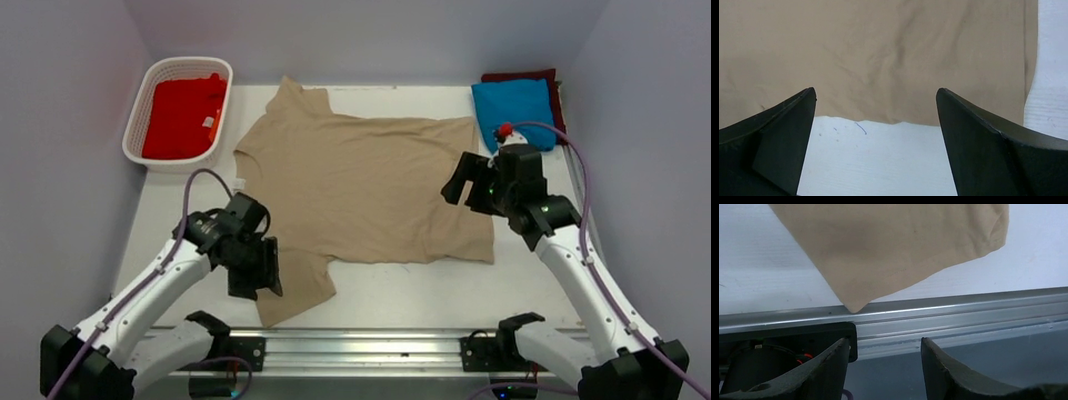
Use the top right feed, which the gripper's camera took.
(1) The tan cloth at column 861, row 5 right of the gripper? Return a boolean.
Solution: False
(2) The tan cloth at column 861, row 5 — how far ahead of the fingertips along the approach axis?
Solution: 7.6 in
